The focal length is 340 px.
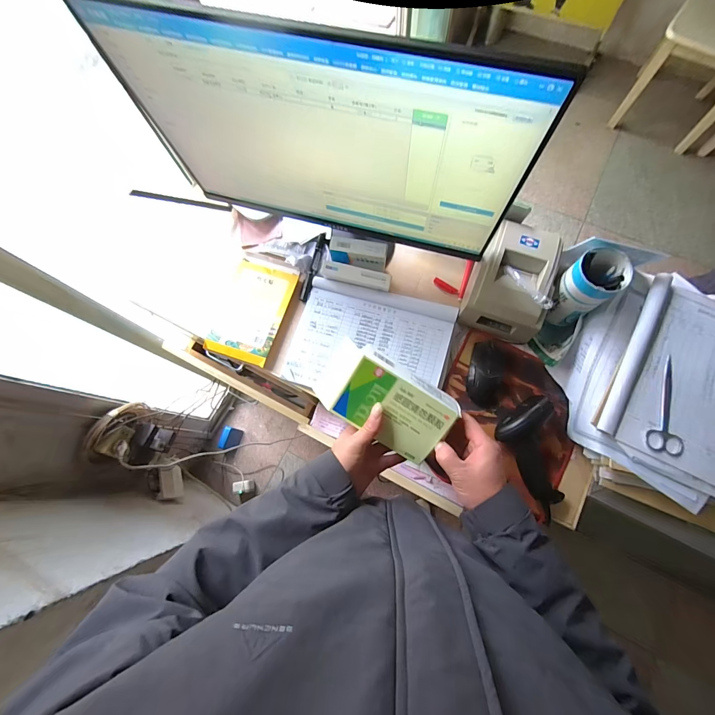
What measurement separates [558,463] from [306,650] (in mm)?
546

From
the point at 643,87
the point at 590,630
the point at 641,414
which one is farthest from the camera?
the point at 643,87

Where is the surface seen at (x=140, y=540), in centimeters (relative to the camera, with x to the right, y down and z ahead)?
(-51.9, 43.8, 80.0)

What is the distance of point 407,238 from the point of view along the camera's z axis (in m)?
0.599

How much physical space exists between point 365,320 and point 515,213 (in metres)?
0.319

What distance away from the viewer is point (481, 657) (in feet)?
0.649

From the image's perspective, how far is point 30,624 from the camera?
49.1 centimetres

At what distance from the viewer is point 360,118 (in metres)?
0.395

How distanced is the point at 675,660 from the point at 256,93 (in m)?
2.326

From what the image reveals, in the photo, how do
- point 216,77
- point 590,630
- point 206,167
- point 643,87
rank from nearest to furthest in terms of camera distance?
1. point 590,630
2. point 216,77
3. point 206,167
4. point 643,87

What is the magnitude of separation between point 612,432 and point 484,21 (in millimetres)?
2519

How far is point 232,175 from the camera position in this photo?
1.918ft

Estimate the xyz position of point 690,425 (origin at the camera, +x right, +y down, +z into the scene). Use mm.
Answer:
(494, 102, 497)

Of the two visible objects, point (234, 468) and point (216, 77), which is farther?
point (234, 468)

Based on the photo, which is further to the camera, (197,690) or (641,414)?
(641,414)

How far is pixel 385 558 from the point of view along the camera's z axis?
11.18 inches

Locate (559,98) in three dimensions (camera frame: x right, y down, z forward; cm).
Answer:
(18.8, -24.0, 31.6)

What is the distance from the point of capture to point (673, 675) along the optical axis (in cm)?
131.4

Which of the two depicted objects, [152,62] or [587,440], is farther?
[587,440]

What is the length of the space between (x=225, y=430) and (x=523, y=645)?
4.219 ft

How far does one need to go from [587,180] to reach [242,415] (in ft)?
6.882

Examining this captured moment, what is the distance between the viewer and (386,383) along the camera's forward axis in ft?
1.379

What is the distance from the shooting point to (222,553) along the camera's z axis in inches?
13.65
